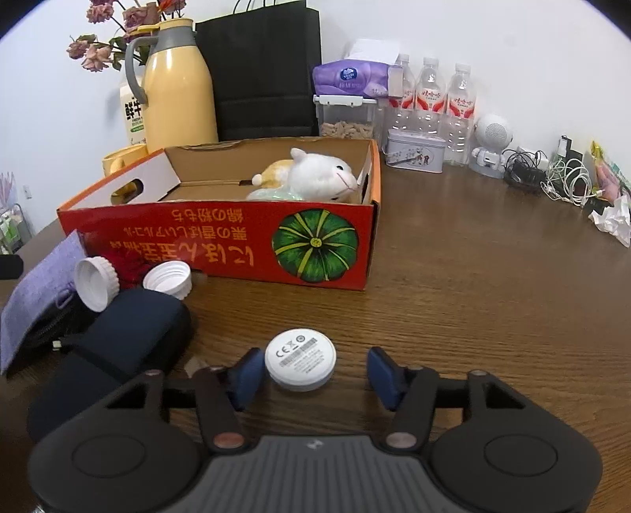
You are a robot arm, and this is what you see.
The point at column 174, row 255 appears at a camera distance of 224 millimetres.
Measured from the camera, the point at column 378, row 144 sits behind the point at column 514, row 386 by 346 millimetres.
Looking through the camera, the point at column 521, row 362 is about 160 millimetres away.
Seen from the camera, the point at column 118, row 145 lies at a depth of 703 millimetres.
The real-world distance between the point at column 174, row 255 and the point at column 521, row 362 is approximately 277 millimetres.
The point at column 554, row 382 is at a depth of 142 millimetres.
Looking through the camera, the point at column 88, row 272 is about 170 millimetres away.
